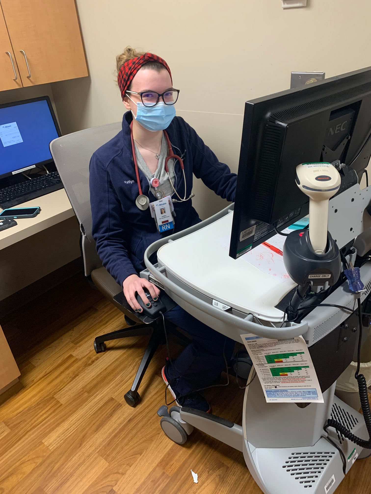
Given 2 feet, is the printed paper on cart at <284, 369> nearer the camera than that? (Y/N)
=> N
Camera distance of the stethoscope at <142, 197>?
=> 5.9 feet
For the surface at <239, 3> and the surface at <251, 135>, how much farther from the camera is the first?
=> 2.4 feet
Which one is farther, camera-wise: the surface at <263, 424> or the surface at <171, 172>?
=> The surface at <171, 172>
